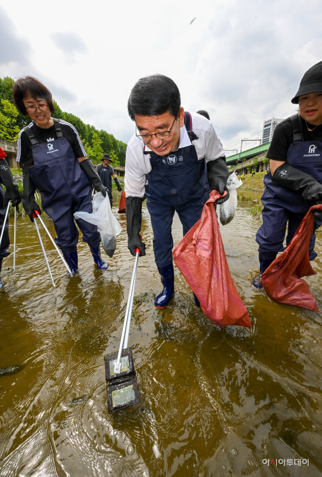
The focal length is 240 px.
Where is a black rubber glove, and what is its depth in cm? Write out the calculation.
Position in the image: (134, 225)
Opposite edges: (132, 197), (134, 256)
Size in pixels = sqrt((134 - 132)**2 + (256 - 197)**2) = 59 px
Actual size ~ 35.2 cm
Distance from the camera = focal length * actual size / size in pixels = 240 * 35.2 / 59 = 143.2 cm
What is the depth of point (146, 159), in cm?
127.8
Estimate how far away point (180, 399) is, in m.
0.96
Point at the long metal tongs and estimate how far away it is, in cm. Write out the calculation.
Position in the image: (127, 315)
Opposite edges: (117, 373), (141, 237)
Size in pixels = sqrt((141 - 117)**2 + (373 - 237)**2) = 138 px
Actual size ~ 57.1 cm
Distance from the camera = focal length * actual size / size in pixels = 240 * 57.1 / 138 = 99.3 cm
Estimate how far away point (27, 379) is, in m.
1.07
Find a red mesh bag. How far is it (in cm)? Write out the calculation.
Position in the image: (210, 269)
Opposite edges: (210, 192), (226, 325)
Size in pixels = sqrt((226 - 210)**2 + (325 - 192)**2) = 134 px
Actual size ~ 64.2 cm
Distance from the camera = focal length * actual size / size in pixels = 240 * 64.2 / 134 = 115.0 cm
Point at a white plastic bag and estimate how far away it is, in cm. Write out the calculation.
Position in the image: (103, 222)
Opposite edges: (93, 196), (112, 256)
Size in pixels = sqrt((112 - 93)**2 + (256 - 196)**2) = 63 px
Actual size ~ 45.7 cm
Distance from the camera = focal length * actual size / size in pixels = 240 * 45.7 / 63 = 174.1 cm
